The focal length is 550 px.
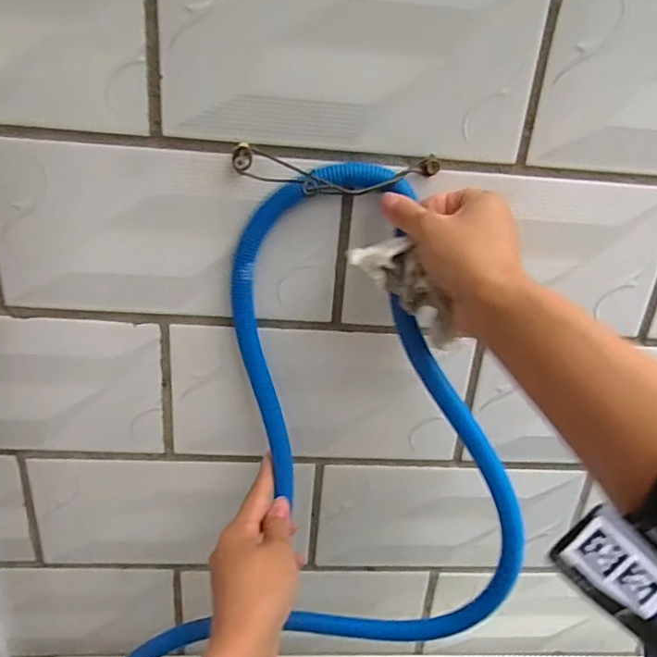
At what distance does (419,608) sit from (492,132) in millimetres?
498

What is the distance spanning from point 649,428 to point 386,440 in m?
0.286

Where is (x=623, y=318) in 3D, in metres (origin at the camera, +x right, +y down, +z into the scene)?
(0.251, -0.008, 0.471)

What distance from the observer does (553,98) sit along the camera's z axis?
397mm

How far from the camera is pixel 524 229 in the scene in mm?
442

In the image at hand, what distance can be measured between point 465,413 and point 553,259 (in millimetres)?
151

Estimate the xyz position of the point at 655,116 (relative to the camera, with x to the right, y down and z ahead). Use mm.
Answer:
(241, -156, 408)

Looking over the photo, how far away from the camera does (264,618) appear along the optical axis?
362 mm

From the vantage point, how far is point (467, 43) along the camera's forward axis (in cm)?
38.2

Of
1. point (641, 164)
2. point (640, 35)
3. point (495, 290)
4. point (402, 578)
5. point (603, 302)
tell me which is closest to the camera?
point (495, 290)

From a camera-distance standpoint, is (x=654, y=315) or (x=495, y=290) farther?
(x=654, y=315)

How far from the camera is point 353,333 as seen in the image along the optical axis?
1.561 ft

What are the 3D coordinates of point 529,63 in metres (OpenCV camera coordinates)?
(0.141, -0.185, 0.387)

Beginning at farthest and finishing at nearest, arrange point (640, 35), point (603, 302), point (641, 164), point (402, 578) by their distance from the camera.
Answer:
point (402, 578) → point (603, 302) → point (641, 164) → point (640, 35)

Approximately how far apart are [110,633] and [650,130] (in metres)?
0.708

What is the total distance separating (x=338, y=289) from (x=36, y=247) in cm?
23.2

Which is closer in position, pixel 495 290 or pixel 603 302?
pixel 495 290

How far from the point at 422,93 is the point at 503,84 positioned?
2.25 inches

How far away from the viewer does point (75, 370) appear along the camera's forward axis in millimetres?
462

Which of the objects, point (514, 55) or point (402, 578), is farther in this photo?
point (402, 578)

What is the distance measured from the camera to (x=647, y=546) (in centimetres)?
23.4

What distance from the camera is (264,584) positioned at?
14.79 inches

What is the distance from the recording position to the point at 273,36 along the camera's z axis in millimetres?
371
